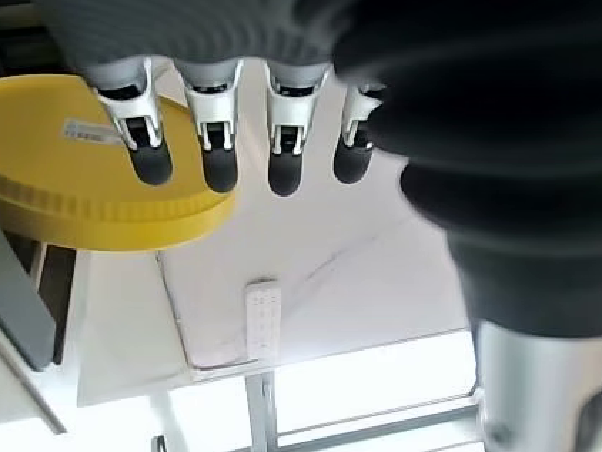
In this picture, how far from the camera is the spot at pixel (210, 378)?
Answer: 0.955 metres
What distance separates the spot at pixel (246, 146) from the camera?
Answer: 0.660 metres
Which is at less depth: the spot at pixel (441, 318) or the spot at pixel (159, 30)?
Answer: The spot at pixel (159, 30)
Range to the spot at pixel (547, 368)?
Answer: 0.066 metres
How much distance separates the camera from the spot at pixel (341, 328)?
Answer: 0.962 metres
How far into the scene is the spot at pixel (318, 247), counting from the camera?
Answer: 0.804 metres
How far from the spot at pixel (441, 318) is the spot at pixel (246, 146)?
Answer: 0.628 metres
